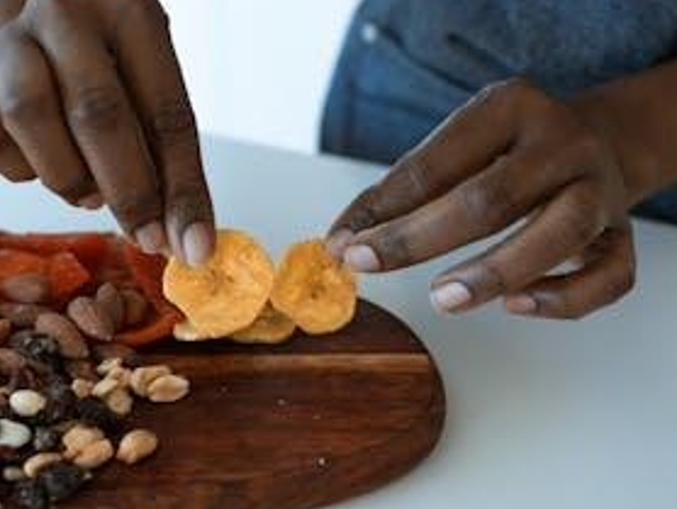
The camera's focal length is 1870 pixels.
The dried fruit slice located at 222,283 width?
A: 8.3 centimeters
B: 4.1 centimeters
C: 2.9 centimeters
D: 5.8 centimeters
B: 4.1 centimeters
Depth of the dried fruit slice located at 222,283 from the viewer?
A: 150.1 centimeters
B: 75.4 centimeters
B: 75.4 centimeters
